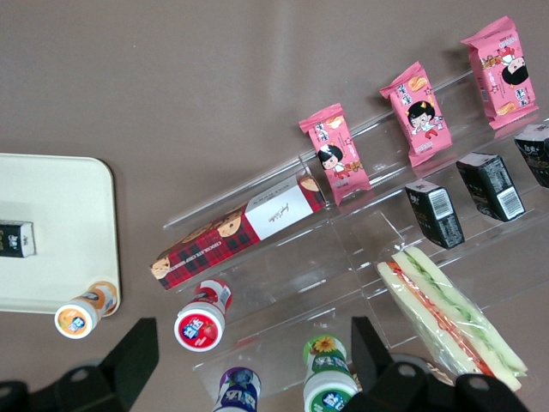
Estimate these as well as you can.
If the jaws kept going straight ahead, would they pass within 2 inches of the pink packets near (334, 154)?
no

Would you say the sandwich near (450, 313) is left or right of the gripper?
right

How far forward along the gripper's pointing direction does the pink packets near (334, 154) sit relative to the gripper's fingertips?
11.3 inches

